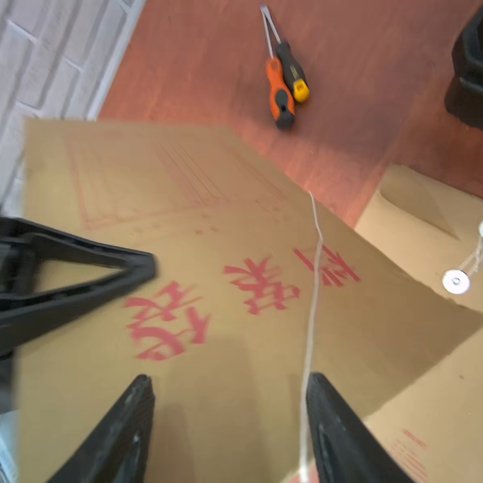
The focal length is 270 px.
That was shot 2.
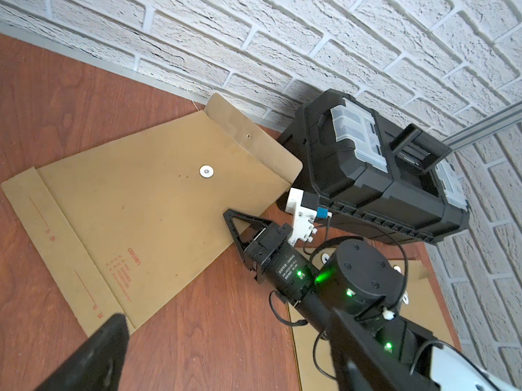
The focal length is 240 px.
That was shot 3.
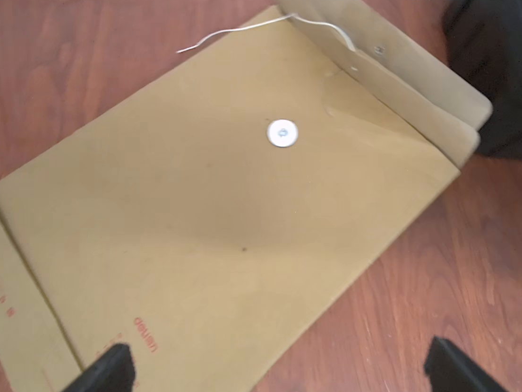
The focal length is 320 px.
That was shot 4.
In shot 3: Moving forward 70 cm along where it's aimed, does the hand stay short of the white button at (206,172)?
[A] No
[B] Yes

A

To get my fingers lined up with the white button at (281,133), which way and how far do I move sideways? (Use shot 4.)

left 0.2 cm

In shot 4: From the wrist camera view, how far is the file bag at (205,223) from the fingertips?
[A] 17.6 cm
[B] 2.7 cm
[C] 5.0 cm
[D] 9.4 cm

A

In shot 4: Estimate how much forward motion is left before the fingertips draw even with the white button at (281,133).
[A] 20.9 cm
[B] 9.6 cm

A

